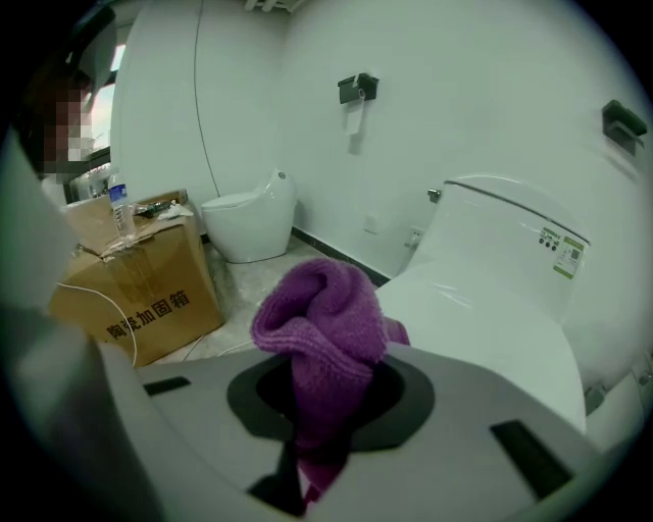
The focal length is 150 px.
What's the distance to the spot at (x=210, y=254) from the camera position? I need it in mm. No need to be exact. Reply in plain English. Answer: Measured from the camera, the spot at (x=210, y=254) is 1086 millimetres away.
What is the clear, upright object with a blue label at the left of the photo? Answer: A plastic water bottle
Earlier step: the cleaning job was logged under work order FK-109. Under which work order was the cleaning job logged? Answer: Work order FK-109
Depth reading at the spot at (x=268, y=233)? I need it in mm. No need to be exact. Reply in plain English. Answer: Seen from the camera, the spot at (x=268, y=233) lies at a depth of 985 millimetres.
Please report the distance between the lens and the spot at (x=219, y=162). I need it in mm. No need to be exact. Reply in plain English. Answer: The distance between the lens and the spot at (x=219, y=162) is 1062 millimetres.
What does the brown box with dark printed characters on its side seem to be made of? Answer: Cardboard
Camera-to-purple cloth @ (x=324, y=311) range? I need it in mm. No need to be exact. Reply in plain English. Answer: The purple cloth @ (x=324, y=311) has a depth from the camera of 76 millimetres.
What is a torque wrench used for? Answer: It is used to tighten a bolt or nut to a specific torque.
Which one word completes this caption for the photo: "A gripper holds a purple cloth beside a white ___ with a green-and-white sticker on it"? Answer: Toilet
